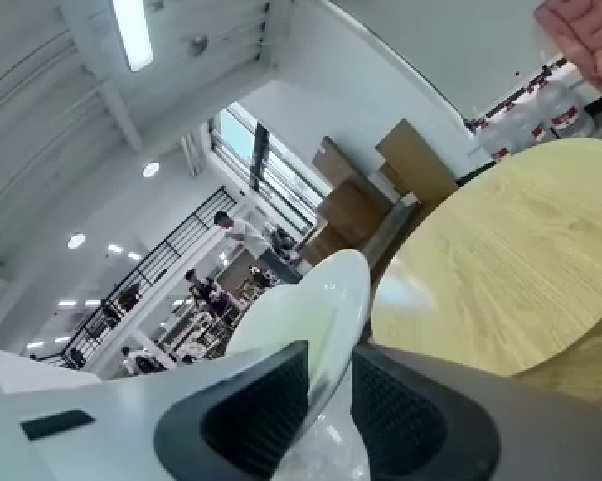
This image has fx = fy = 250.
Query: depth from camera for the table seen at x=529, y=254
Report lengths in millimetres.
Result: It's 273 mm away.
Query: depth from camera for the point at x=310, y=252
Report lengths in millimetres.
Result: It's 3782 mm away.
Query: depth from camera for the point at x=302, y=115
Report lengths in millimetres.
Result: It's 3182 mm away.
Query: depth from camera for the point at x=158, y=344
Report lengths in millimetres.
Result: It's 6304 mm away.
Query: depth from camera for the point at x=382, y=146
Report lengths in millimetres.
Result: It's 2644 mm away.
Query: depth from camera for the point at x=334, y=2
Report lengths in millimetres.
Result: It's 1873 mm away.
